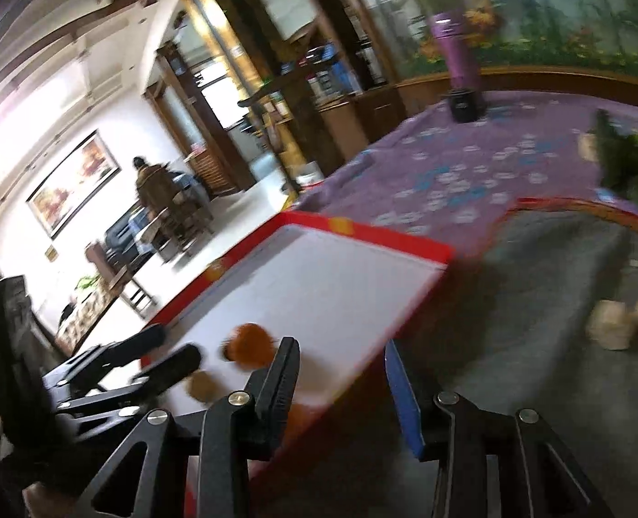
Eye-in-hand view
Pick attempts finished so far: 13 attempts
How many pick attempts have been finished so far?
13 attempts have been finished so far.
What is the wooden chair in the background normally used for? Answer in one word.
Sitting
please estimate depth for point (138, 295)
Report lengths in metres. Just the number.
2.769
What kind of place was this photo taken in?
Inside a room with furniture
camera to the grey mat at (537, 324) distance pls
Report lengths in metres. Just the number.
0.130
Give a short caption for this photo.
Black grippers near a red-rimmed tray
